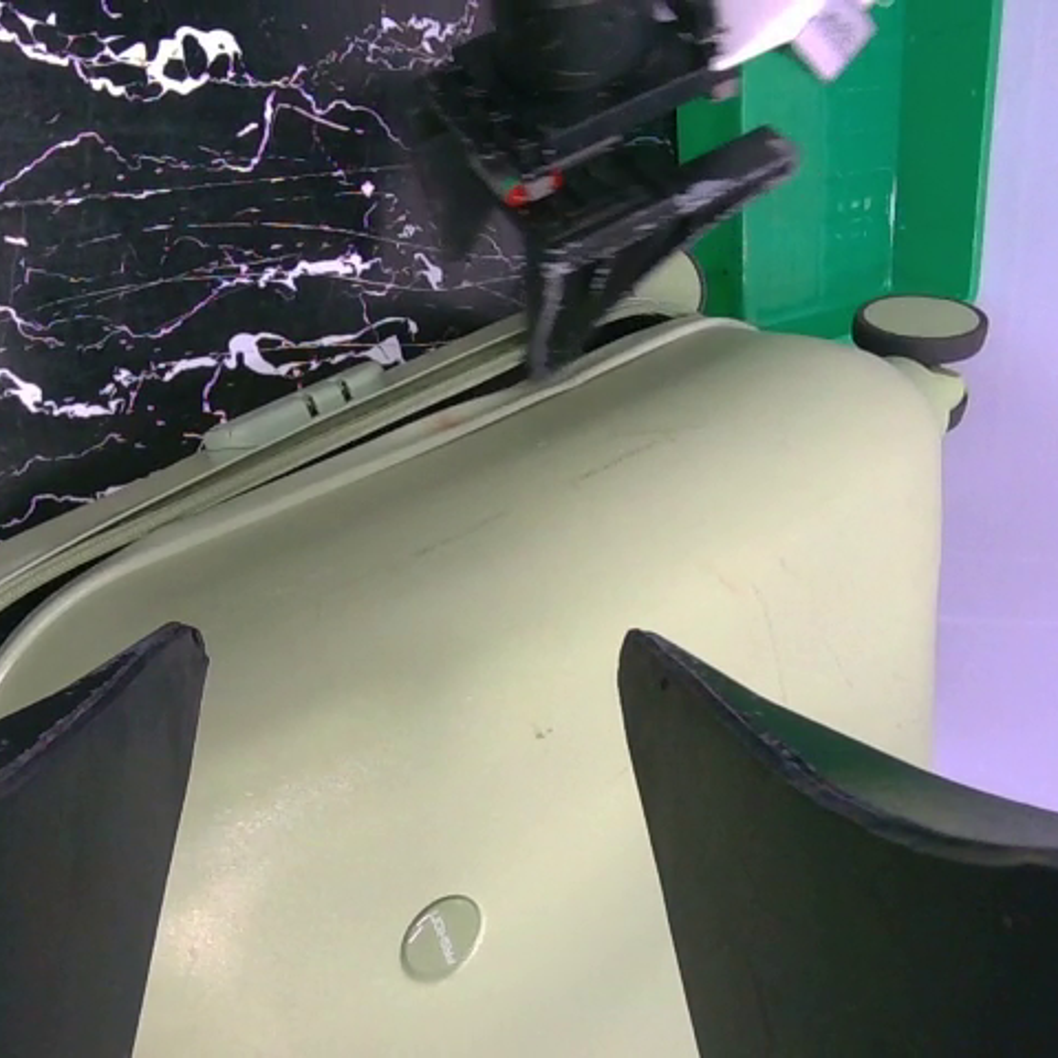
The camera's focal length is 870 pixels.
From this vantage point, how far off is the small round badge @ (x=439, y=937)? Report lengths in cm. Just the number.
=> 25.8
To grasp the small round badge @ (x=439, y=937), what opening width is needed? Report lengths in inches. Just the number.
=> 1.1
